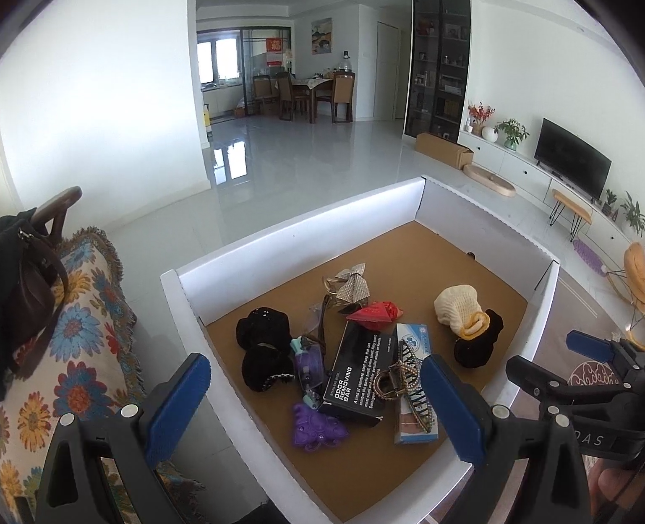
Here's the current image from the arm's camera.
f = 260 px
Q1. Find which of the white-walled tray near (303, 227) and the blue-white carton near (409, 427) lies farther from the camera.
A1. The white-walled tray

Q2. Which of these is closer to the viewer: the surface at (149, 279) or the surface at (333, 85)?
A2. The surface at (149, 279)

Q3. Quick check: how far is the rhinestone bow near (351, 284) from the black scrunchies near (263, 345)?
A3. 11.2 centimetres

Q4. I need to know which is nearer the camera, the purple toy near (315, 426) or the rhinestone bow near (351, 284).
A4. The purple toy

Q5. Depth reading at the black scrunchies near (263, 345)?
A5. 23.6 centimetres

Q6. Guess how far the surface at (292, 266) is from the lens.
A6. 33.5 centimetres

